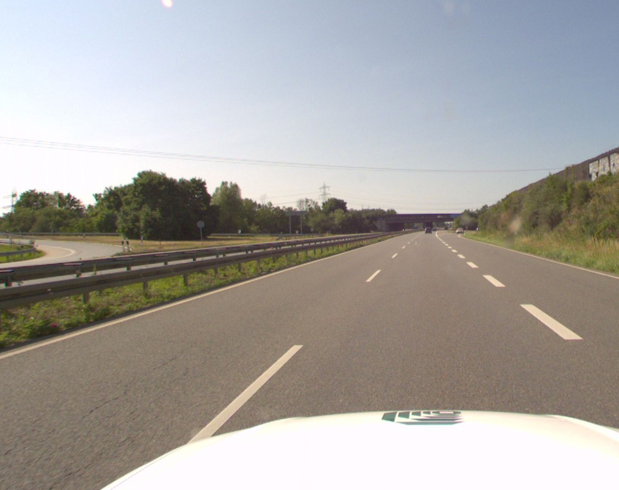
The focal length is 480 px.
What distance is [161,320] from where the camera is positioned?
29.7 feet

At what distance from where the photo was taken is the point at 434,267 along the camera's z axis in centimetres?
1817

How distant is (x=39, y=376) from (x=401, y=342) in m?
4.02

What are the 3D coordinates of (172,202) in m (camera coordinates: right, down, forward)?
(-19.94, -6.56, 80.80)

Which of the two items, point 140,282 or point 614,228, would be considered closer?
point 140,282

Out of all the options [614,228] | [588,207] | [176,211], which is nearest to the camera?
[614,228]

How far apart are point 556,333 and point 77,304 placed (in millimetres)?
9010

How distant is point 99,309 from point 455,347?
6.81 meters

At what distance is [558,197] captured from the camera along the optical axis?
37501 millimetres

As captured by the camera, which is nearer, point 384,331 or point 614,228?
point 384,331

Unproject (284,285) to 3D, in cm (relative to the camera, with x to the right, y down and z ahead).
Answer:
(-55, 108, 1381)

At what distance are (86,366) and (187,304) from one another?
4.68 metres

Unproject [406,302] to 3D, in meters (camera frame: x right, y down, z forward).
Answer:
(2.01, 1.16, 9.72)

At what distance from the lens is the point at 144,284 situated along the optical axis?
530 inches

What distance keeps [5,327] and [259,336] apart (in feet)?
14.3

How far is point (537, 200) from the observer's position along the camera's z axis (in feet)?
137

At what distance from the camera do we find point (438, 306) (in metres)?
8.94

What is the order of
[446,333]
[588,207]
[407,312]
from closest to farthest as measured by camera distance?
[446,333], [407,312], [588,207]

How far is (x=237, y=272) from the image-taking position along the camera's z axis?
1831cm

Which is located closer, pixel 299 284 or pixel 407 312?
pixel 407 312

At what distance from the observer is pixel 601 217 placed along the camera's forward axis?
25623 mm

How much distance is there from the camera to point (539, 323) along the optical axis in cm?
691

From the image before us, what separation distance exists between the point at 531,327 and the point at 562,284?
225 inches
